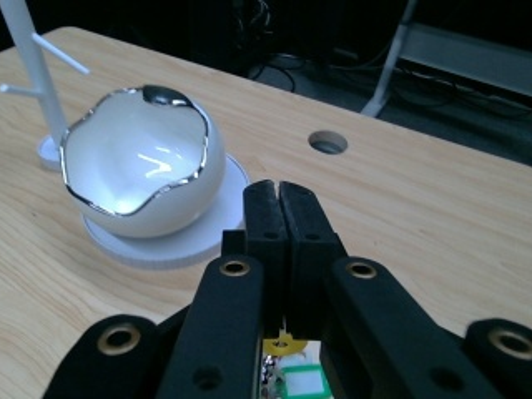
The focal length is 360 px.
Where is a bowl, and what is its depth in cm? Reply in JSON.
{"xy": [142, 150], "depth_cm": 35.5}
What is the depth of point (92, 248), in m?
0.329
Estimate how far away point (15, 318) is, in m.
0.281
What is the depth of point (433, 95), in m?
1.818
